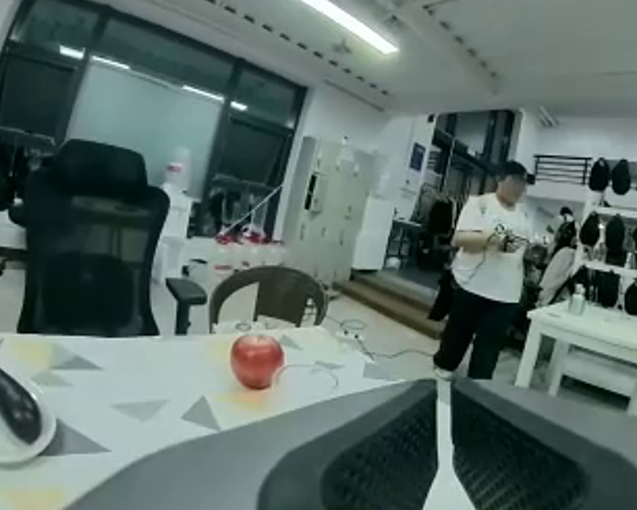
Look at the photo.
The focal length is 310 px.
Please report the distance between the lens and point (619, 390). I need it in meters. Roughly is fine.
1.5 m
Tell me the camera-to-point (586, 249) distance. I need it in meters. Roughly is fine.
1.7 m
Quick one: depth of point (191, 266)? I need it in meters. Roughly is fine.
3.6 m
